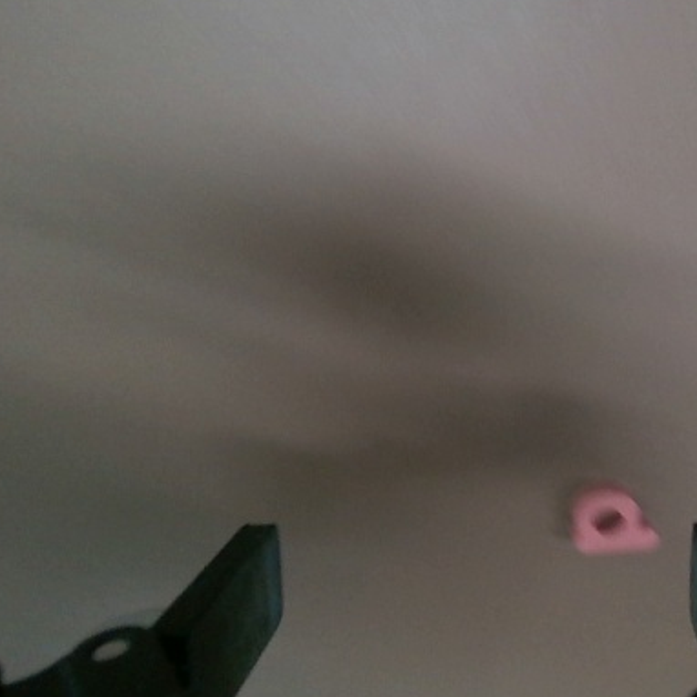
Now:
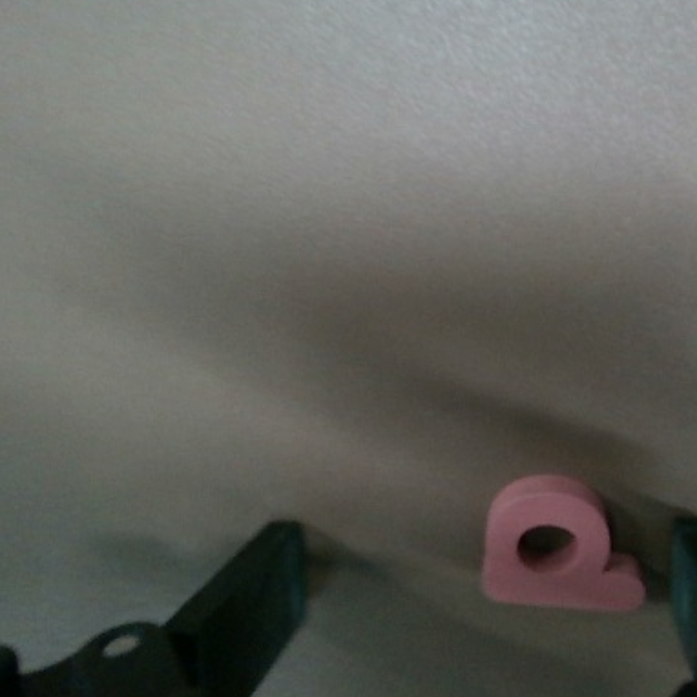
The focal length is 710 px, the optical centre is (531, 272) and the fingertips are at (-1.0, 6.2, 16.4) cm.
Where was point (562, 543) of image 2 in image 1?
[611, 519]
